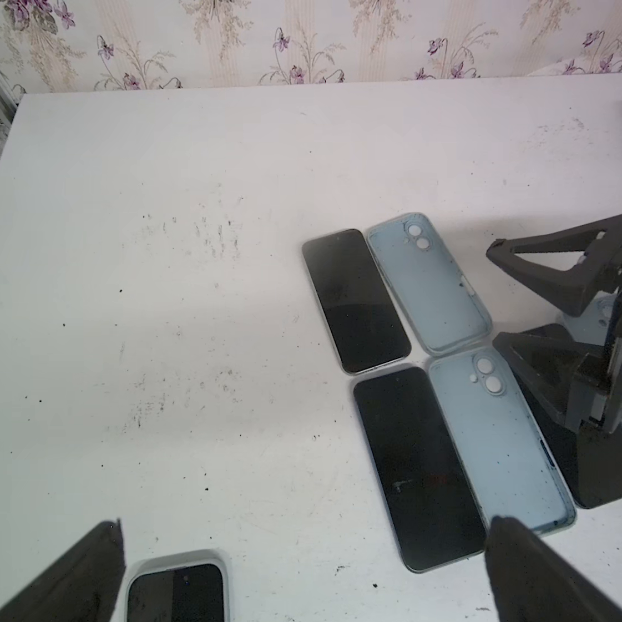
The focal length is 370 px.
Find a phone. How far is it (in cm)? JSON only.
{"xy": [371, 340], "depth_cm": 36.2}
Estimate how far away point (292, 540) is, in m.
0.30
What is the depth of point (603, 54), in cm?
56.0
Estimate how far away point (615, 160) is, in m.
0.47
